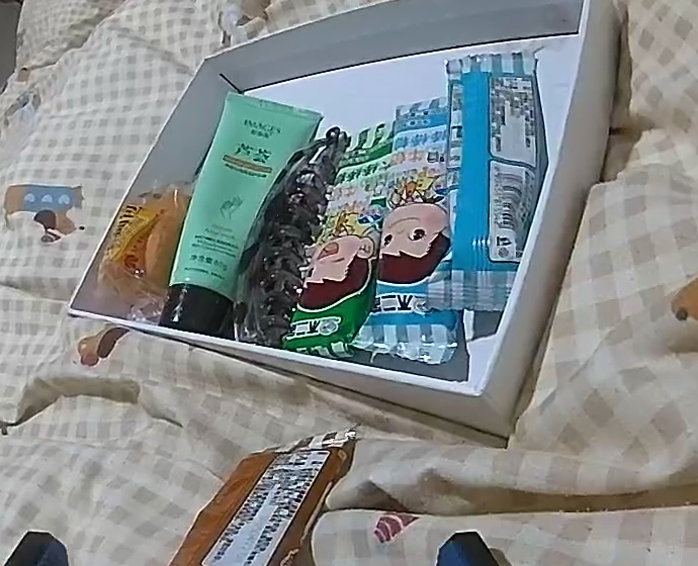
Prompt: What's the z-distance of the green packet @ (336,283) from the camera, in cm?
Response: 24.2 cm

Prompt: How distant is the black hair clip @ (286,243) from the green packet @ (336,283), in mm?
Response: 42 mm

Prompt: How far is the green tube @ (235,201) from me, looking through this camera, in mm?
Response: 298 mm

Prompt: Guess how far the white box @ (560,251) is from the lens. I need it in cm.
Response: 18.2 cm

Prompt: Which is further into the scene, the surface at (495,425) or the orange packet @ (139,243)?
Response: The orange packet @ (139,243)

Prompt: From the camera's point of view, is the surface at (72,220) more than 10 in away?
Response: Yes

